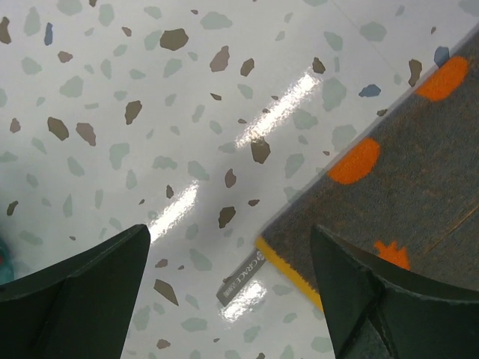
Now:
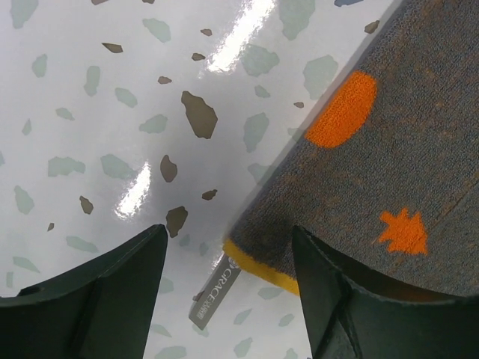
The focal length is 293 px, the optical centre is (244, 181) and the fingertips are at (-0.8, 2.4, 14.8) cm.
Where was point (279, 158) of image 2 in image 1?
[306, 186]
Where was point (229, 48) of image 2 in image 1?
[287, 109]
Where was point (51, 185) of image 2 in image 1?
[151, 174]
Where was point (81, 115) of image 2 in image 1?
[185, 133]
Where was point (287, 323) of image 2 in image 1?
[290, 321]
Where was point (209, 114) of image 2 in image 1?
[265, 148]
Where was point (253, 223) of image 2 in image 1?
[281, 227]
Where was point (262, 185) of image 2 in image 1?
[291, 202]
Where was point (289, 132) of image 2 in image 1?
[316, 170]
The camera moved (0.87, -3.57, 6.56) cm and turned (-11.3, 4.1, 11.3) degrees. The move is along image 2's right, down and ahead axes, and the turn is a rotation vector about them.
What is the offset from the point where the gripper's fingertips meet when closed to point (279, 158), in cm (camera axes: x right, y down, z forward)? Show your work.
In image 1: (306, 186)
Lens distortion: small
Without the rotation = (306, 186) rotated by (11.3, -4.1, -11.3) degrees = (280, 118)
Disparity in y = 118 − 158 = -40 px
Pixels from centre = 118 − 181 = -63 px
Depth = (focal length × move down − pixels from centre × move ahead) / disparity = (293 × (-3.57) − (-63) × 6.56) / (-40) = (-1046.01 − (-413.28)) / (-40) = -632.73 / (-40) = 15.8 cm
Right of the camera = (x − centre x) × depth / focal length = (279 − 244) × 15.8 / 293 = 1.9 cm
Down from the camera = (y − centre y) × depth / focal length = (158 − 181) × 15.8 / 293 = -1.2 cm
From the fingertips = (right, down, depth) − fingertips = (1.9, -1.2, 15.8) − (-0.8, 2.4, 14.8) = (2.7, -3.6, 1.0) cm
Is that point where the fingertips would close? no
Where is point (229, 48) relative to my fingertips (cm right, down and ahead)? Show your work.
In image 1: (287, 109)
Lens distortion: small
Without the rotation = (287, 109) rotated by (11.3, -4.1, -11.3) degrees = (246, 39)
Disparity in x = 246 − 229 = 17 px
Pixels from centre = 246 − 244 = 2 px
Depth = (focal length × move right − pixels from centre × move ahead) / disparity = (293 × 0.87 − 2 × 6.56) / 17 = (254.91 − 13.12) / 17 = 241.79 / 17 = 14.2 cm
Right of the camera = (x − centre x) × depth / focal length = (229 − 244) × 14.2 / 293 = -0.7 cm
Down from the camera = (y − centre y) × depth / focal length = (48 − 181) × 14.2 / 293 = -6.4 cm
From the fingertips = (right, down, depth) − fingertips = (-0.7, -6.4, 14.2) − (-0.8, 2.4, 14.8) = (0.1, -8.8, -0.6) cm
Is that point where the fingertips would close? no
